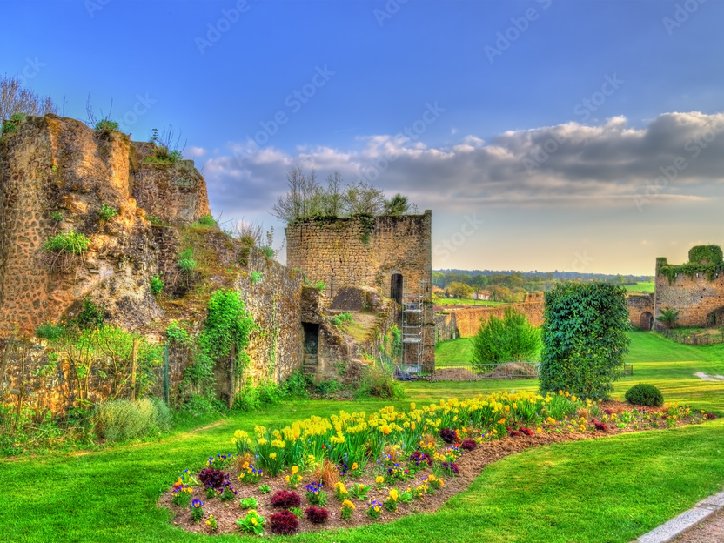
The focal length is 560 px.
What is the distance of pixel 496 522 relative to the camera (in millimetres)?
6117

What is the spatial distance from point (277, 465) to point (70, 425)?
13.1 feet

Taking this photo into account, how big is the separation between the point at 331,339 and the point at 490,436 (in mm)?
8240

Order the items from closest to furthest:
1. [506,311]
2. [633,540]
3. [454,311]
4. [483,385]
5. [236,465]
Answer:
[633,540] → [236,465] → [483,385] → [506,311] → [454,311]

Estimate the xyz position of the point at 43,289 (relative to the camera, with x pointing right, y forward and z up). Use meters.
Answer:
(-6.34, 10.75, -0.36)

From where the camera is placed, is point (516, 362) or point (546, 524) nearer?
point (546, 524)

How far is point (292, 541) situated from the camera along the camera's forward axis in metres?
5.39

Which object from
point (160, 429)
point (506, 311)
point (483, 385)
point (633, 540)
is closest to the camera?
point (633, 540)

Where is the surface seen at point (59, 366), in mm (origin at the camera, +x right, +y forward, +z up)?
(-4834, 8641, -1524)

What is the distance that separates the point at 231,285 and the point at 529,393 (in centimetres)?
709

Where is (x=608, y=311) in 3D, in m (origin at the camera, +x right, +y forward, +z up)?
(5.76, 13.31, -0.95)

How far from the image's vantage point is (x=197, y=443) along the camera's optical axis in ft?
30.5

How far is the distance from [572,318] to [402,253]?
14.1m

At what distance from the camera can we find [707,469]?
27.1 feet

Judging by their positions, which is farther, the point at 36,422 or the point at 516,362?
the point at 516,362

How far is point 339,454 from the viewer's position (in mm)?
7248

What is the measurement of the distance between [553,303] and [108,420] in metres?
10.3

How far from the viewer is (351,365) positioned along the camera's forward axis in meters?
16.8

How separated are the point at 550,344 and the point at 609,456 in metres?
5.15

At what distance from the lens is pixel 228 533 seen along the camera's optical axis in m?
5.49

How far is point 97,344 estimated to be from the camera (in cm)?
939

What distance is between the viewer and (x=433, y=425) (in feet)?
29.6
